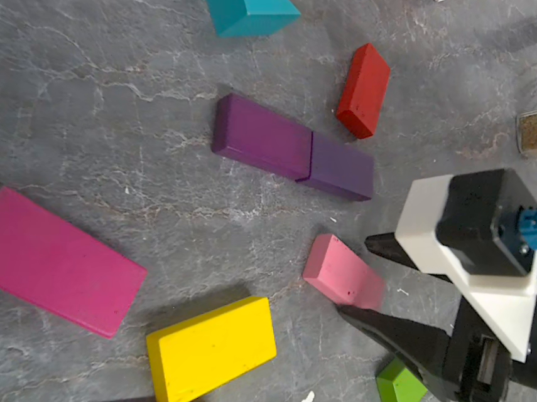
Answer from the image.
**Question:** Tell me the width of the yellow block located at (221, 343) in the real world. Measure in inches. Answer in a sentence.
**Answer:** To grasp the yellow block located at (221, 343), the gripper must open about 1.3 inches.

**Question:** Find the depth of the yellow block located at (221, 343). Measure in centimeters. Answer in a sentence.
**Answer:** The estimated depth of the yellow block located at (221, 343) from the camera is 19.8 centimeters.

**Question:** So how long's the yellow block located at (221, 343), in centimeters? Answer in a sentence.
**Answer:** The estimated length of the yellow block located at (221, 343) is 6.1 centimeters.

